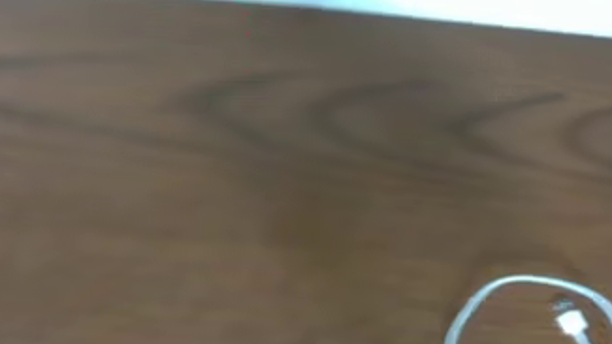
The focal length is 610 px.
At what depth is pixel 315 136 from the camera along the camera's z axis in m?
0.474

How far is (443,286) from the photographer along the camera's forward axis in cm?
42.1

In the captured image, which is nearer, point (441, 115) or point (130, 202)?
point (130, 202)

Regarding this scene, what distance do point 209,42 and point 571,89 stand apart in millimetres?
300

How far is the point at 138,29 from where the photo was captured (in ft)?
1.689

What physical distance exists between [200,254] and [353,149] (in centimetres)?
13.7

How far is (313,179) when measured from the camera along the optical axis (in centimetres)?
45.8

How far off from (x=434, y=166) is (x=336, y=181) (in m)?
0.076

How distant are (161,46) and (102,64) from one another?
1.81 inches

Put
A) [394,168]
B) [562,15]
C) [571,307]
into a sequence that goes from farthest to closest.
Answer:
[562,15]
[394,168]
[571,307]

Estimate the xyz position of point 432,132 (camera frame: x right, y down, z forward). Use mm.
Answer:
(100, -31, 477)

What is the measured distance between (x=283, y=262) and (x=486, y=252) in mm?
147

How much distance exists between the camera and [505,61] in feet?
1.666

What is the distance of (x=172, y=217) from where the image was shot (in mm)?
444

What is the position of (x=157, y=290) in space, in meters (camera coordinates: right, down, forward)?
(-0.098, 0.080, 0.421)

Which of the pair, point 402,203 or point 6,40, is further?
point 6,40

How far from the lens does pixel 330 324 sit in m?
0.410

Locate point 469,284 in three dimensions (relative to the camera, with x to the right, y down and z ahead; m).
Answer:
(0.117, 0.081, 0.422)

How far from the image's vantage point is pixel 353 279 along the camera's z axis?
1.392 ft

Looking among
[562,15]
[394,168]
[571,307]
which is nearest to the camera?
[571,307]

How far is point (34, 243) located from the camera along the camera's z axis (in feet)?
1.429

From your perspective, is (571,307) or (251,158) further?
(251,158)

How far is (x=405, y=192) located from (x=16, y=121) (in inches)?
11.35
